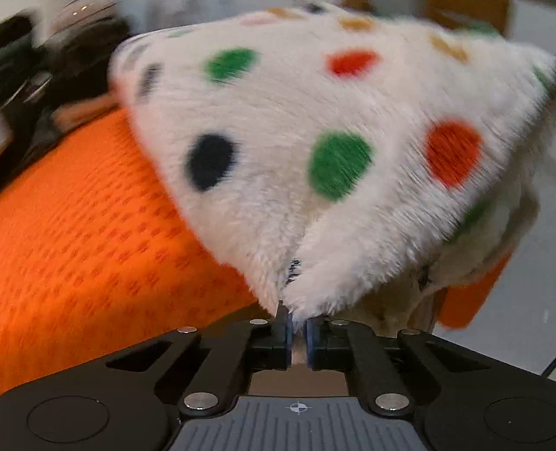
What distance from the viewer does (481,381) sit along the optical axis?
60 millimetres

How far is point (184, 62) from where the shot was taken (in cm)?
23.0

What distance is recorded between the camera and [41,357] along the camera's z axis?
21.6 cm

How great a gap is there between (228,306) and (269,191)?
0.368ft

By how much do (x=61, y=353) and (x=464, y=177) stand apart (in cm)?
31.9

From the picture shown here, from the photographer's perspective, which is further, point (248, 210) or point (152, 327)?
point (152, 327)

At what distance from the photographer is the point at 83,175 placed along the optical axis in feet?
1.285

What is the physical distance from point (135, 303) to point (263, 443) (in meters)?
0.205

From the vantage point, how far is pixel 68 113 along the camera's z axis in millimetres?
542

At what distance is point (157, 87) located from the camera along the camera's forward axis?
0.230m

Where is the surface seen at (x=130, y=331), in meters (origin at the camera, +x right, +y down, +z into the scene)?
(-0.119, 0.084, 0.233)

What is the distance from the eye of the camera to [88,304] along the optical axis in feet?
0.732

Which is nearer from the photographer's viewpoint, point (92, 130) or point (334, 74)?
point (334, 74)

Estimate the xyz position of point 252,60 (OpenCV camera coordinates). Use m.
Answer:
(-0.020, -0.120, 0.215)

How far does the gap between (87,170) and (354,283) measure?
0.420 metres

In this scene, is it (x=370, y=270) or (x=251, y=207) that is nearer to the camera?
(x=370, y=270)

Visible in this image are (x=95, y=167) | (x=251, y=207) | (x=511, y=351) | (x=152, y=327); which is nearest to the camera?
(x=251, y=207)

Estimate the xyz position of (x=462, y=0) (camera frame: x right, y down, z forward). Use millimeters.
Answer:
(586, -743, 746)

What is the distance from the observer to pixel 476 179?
134mm

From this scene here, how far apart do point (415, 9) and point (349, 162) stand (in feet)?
4.337

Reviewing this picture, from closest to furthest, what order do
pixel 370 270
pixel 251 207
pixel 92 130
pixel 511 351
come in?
pixel 370 270 < pixel 251 207 < pixel 92 130 < pixel 511 351

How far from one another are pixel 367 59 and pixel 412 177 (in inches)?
3.87

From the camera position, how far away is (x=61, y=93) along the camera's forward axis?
50.9cm
